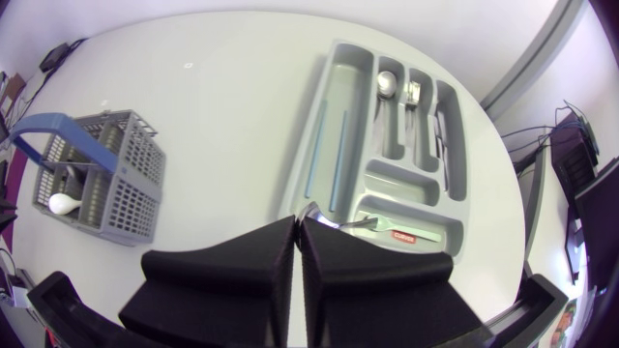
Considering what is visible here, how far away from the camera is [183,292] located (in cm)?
3.6

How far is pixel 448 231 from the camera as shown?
0.285 metres

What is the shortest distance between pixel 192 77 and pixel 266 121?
0.643 ft

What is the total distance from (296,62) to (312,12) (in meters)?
0.254

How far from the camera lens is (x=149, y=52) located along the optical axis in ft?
1.379

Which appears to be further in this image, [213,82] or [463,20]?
[463,20]

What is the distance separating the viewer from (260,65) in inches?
16.04

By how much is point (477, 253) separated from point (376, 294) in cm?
41.0

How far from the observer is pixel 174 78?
381 mm

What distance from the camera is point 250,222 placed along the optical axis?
0.923 ft

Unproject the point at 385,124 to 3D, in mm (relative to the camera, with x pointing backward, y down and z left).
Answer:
(-368, -69, -151)

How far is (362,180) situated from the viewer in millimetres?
274

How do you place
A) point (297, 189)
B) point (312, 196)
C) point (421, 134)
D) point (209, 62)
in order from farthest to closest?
1. point (209, 62)
2. point (421, 134)
3. point (312, 196)
4. point (297, 189)

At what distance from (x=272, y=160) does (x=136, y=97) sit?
33.7 cm

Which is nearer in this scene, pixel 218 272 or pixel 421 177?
pixel 218 272

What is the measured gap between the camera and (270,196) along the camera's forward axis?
0.299 meters

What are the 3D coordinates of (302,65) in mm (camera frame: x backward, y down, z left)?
(-416, -199, -3)
